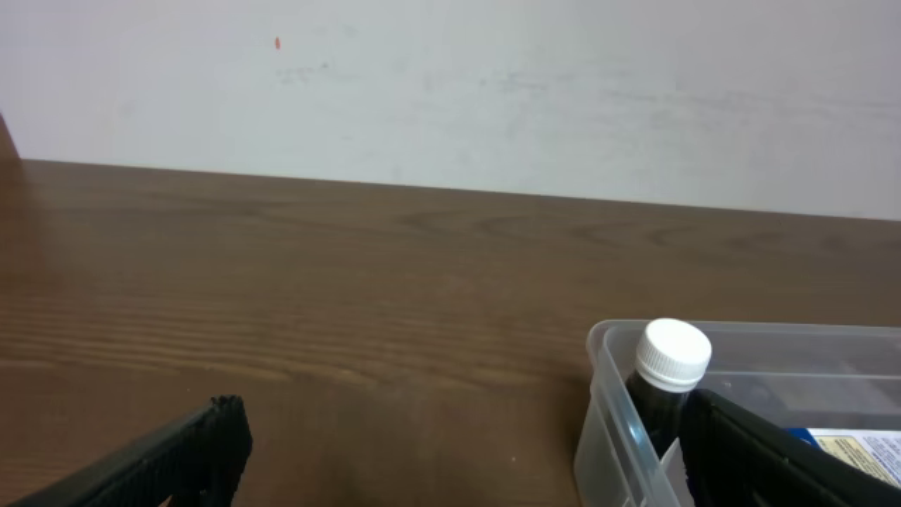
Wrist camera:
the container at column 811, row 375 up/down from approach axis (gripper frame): down by 11.1 cm
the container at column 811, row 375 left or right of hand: right
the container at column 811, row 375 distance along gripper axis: 14.1 cm
